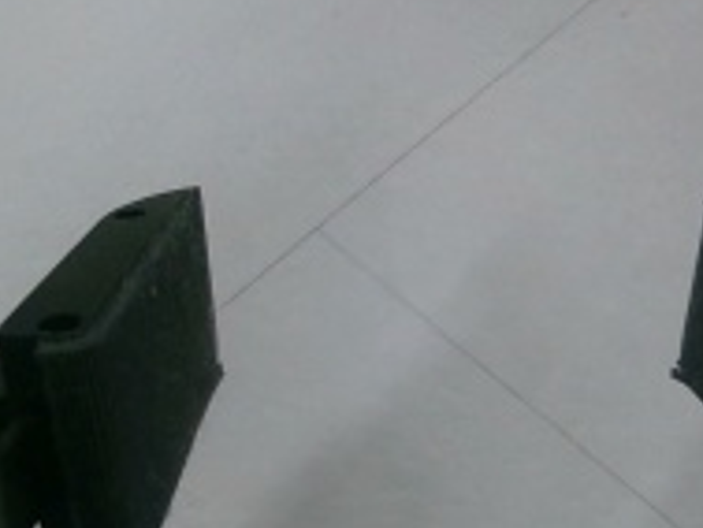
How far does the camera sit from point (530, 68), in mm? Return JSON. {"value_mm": 249}
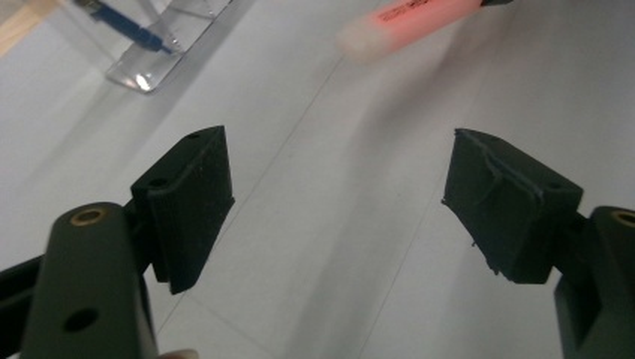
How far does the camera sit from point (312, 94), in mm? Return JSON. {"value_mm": 211}
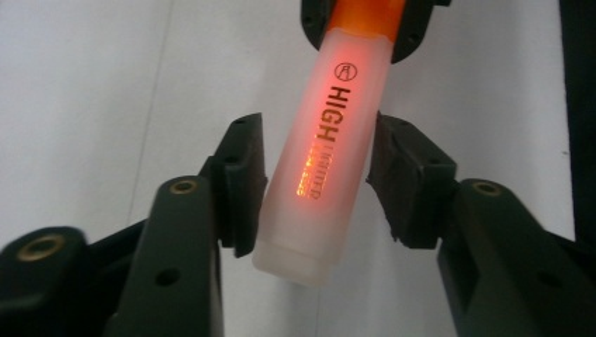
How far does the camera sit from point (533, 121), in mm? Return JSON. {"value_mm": 135}
